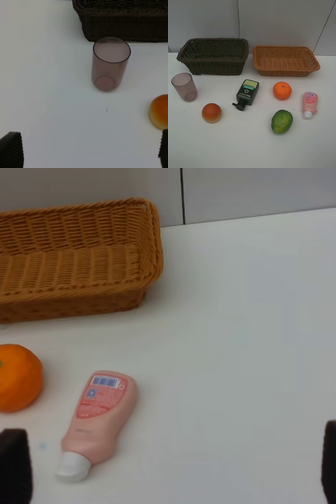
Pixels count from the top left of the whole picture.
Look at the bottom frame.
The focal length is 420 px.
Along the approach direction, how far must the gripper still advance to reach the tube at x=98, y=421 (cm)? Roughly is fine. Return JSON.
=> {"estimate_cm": 23}
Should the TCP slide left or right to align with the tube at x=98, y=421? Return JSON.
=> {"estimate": "left"}
